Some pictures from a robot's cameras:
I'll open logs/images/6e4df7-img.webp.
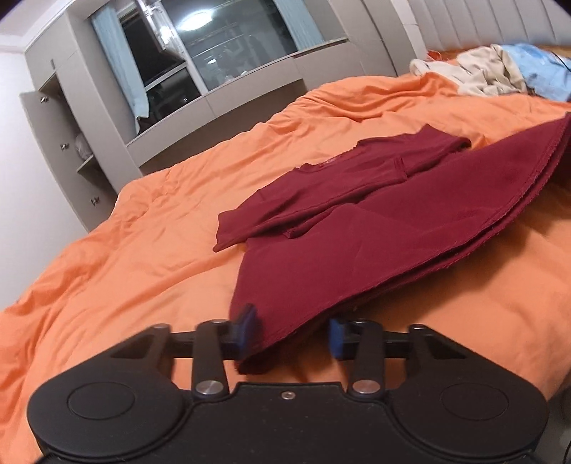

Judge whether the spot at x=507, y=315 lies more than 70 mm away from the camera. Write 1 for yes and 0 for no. 1
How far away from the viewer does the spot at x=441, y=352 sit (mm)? around 77 mm
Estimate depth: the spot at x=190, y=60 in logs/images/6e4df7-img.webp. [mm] around 1959 mm
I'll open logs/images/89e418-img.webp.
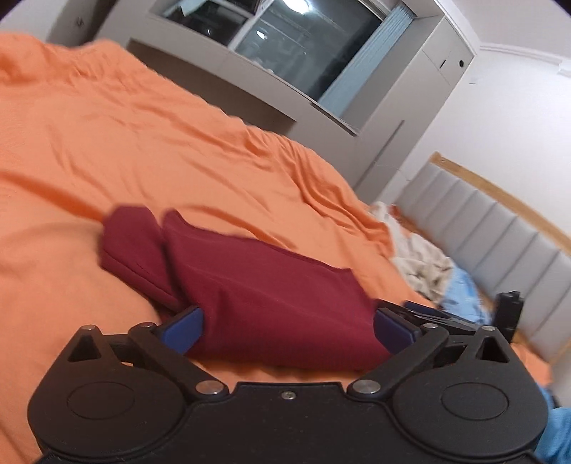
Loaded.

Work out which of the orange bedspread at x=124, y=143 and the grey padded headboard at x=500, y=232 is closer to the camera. the orange bedspread
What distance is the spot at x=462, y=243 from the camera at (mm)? around 1245 mm
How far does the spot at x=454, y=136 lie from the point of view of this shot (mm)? around 1778 mm
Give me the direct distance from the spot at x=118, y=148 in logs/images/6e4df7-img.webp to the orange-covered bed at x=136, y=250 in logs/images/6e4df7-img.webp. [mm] around 1497 mm
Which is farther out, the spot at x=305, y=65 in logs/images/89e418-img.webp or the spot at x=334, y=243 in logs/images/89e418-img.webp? the spot at x=305, y=65 in logs/images/89e418-img.webp
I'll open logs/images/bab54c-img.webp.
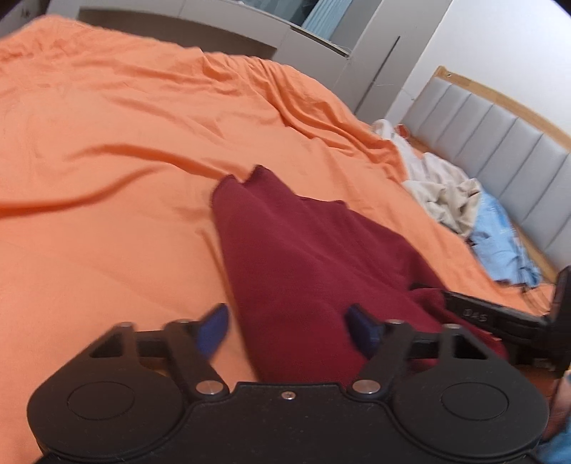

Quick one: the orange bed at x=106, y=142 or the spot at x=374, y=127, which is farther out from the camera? the spot at x=374, y=127
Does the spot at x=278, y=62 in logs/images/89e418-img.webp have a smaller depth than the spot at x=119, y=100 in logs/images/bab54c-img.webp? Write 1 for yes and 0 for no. 0
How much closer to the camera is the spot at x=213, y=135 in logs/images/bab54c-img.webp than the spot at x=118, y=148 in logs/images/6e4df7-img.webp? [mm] 1215 mm
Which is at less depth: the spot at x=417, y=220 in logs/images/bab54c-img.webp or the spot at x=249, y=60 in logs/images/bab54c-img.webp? the spot at x=417, y=220 in logs/images/bab54c-img.webp
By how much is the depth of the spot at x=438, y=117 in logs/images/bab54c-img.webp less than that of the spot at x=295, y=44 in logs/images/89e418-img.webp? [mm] 966 mm
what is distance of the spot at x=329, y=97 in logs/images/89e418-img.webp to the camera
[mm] around 2150 mm
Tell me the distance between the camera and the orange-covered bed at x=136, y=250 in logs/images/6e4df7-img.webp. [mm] around 652 mm
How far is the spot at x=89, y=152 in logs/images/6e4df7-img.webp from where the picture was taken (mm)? around 1639 mm
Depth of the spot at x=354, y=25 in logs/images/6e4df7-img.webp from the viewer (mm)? around 1468 mm
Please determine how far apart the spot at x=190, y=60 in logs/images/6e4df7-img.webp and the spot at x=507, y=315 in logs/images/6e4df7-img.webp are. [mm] around 2800 mm
